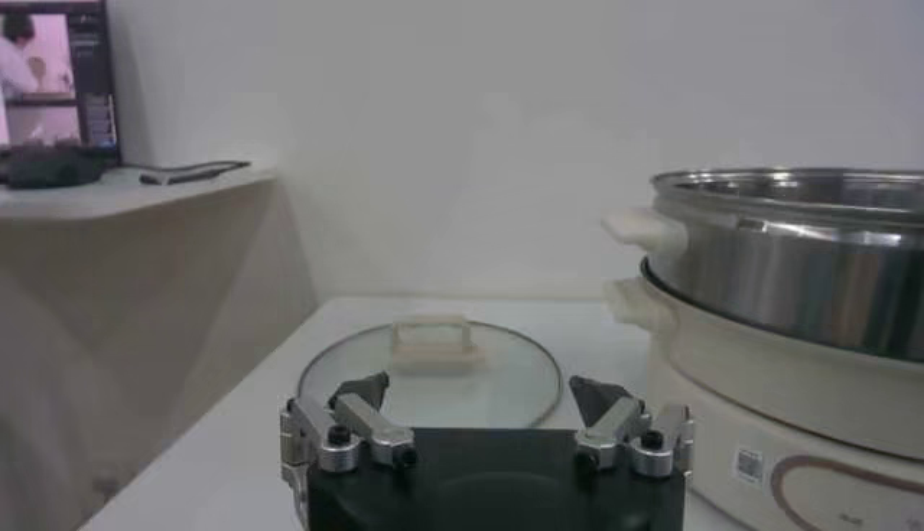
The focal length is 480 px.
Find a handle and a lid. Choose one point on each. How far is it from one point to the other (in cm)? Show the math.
Handle: at (640, 227), depth: about 33.0 cm
Lid: at (472, 375), depth: about 51.8 cm
Gap in the image plane: about 18.5 cm
Depth gap = 51.8 - 33.0 = 18.8 cm
Distance = sqrt(gap in the image plane^2 + depth gap^2) = sqrt(18.5^2 + 18.8^2) = 26.4 cm
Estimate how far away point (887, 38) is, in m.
0.61
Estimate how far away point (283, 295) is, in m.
0.79
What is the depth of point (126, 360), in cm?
86.1
